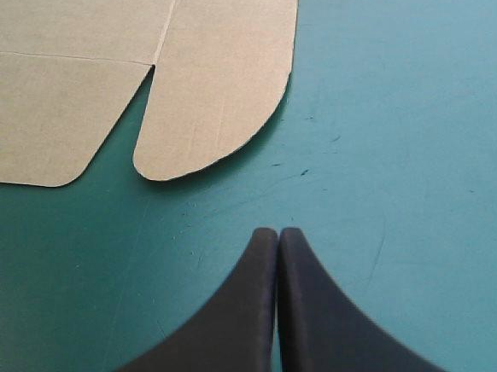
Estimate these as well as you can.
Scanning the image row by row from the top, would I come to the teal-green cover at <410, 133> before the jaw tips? yes
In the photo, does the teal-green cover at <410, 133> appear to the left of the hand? no
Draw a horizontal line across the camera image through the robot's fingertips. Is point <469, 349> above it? no
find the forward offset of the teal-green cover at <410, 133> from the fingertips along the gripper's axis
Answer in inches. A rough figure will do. 6
